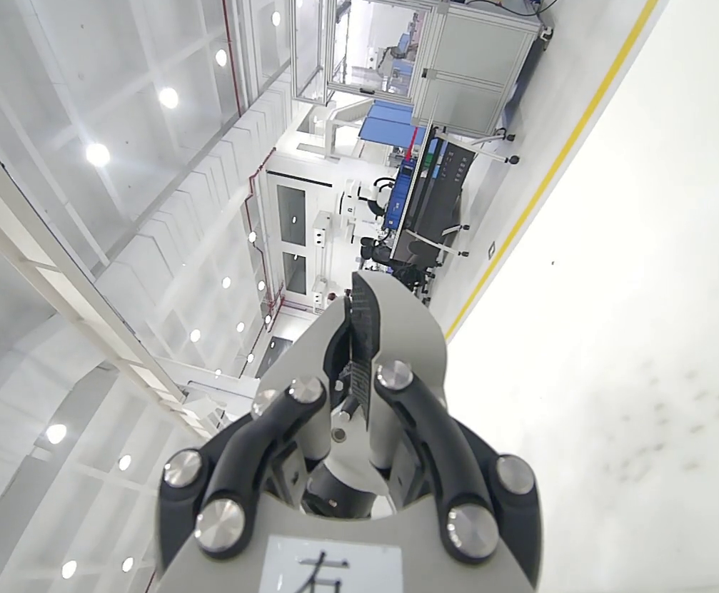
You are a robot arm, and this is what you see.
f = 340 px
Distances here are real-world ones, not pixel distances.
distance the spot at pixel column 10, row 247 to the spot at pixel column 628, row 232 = 3.37 metres
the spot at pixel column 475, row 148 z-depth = 2.63 metres
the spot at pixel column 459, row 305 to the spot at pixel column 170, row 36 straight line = 4.31 metres
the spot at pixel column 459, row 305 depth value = 3.28 metres
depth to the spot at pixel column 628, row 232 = 0.29 metres
